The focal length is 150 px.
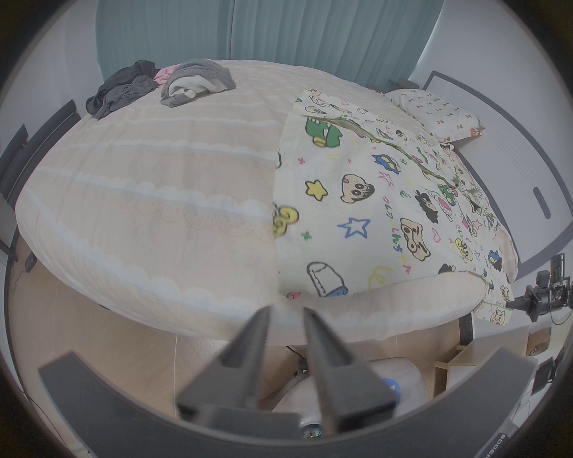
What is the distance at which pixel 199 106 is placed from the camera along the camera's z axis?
22.0 cm

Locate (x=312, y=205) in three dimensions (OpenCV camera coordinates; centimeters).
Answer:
(2.3, -2.0, 13.0)

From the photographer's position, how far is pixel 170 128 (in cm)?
17.2

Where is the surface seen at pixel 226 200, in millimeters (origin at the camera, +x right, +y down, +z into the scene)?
(-49, -24, 124)

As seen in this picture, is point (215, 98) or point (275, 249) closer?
point (275, 249)

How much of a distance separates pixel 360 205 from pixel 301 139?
0.090 m

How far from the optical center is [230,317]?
9.1cm

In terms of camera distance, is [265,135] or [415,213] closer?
[415,213]

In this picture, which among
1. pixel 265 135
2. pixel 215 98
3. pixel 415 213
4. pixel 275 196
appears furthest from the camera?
pixel 215 98

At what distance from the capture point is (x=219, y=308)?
91mm

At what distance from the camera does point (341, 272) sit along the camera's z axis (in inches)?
3.99

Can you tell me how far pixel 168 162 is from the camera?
0.136 meters

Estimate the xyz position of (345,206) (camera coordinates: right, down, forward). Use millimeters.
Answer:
(54, -20, 135)

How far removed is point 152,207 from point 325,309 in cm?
16.4

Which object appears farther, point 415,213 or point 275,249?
point 415,213

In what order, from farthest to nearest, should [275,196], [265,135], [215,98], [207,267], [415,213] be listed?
[215,98] → [265,135] → [415,213] → [275,196] → [207,267]

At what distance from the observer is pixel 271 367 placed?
366 millimetres

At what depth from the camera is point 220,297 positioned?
0.306 feet

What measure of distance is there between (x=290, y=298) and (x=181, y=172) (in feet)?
0.502

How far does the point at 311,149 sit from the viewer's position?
0.499ft

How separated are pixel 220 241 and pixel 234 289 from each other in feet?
0.116

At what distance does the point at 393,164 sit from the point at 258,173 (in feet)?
0.636

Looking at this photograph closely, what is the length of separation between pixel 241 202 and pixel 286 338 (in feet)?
0.361
